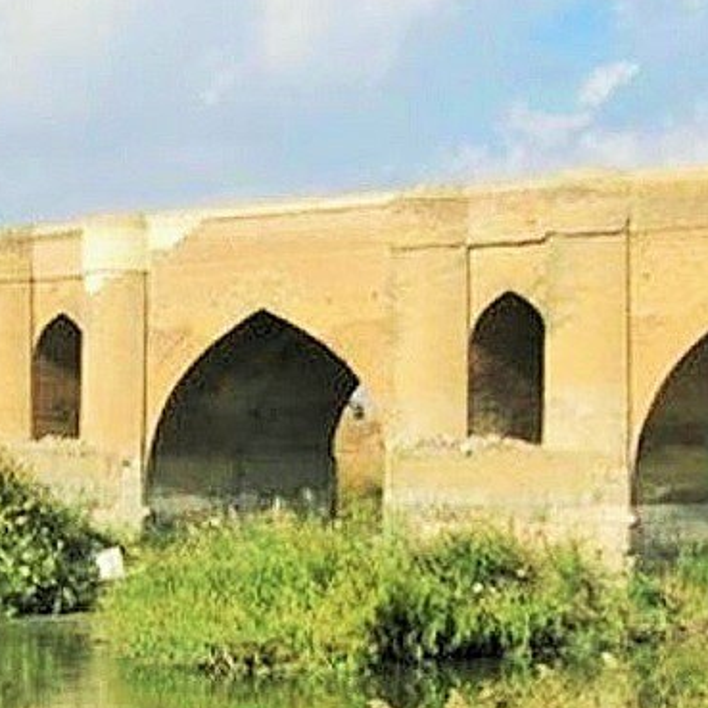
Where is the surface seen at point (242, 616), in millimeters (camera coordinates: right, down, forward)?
(-830, 1968, 18347)

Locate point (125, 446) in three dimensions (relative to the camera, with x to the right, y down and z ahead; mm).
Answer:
(-2537, 1019, 27264)

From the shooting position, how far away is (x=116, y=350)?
27.2 m

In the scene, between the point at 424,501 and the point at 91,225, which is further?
the point at 91,225

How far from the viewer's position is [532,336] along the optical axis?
2412 cm

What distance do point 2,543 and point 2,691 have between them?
686 centimetres

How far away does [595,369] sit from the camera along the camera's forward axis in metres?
22.1

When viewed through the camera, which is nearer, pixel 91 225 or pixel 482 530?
pixel 482 530

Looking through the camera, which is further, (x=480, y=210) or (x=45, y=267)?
(x=45, y=267)

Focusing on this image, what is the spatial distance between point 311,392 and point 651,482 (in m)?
6.83

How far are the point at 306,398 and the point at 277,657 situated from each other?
10.3 m

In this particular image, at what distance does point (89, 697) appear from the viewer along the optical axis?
16.6 meters

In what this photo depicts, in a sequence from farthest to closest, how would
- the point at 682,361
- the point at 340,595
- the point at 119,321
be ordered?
1. the point at 119,321
2. the point at 682,361
3. the point at 340,595

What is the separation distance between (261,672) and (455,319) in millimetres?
6155

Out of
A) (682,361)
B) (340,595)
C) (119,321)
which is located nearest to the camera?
(340,595)

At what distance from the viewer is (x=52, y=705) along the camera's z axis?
53.1 ft

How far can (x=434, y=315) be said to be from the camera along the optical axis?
23413 mm

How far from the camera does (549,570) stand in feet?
67.6

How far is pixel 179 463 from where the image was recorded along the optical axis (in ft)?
90.2

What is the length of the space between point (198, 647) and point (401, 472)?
5.51 metres

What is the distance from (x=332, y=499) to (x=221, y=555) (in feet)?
32.9

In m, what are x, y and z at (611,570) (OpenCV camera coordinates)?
(2.27, 1.91, 21.79)

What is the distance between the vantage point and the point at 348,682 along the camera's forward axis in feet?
57.4
